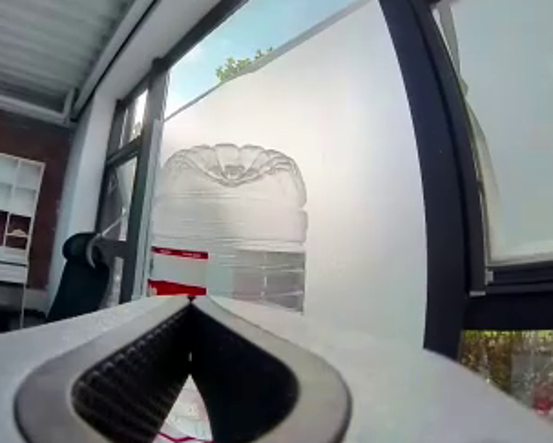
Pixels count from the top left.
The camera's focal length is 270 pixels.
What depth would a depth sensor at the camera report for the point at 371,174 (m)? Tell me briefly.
It's roughly 0.785 meters from the lens.

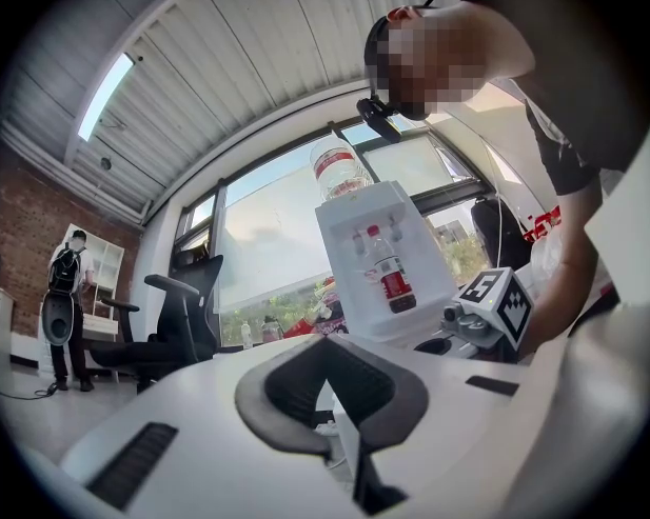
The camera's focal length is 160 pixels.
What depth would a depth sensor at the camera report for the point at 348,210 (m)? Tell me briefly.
It's roughly 0.462 meters from the lens.

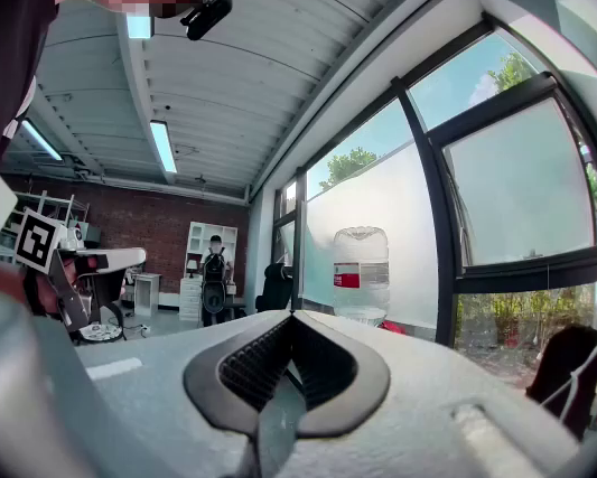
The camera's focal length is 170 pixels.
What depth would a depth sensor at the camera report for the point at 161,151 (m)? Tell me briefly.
It's roughly 1.716 meters from the lens.

